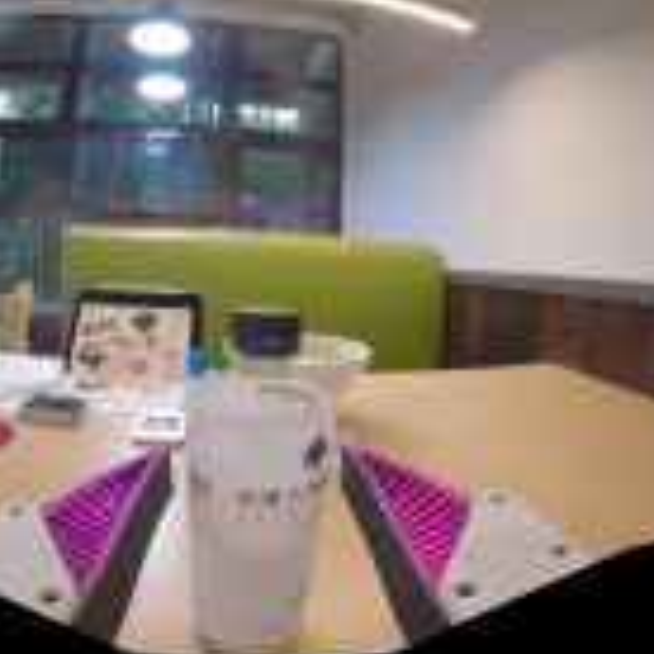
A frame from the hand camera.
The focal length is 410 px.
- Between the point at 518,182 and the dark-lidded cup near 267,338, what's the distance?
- 153.8 cm
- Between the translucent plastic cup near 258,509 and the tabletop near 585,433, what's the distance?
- 54.6 cm
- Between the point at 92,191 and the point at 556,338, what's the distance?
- 305.4 cm
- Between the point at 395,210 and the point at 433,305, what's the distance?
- 113.3 cm
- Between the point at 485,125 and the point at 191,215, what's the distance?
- 223.3 cm
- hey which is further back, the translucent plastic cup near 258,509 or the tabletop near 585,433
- the tabletop
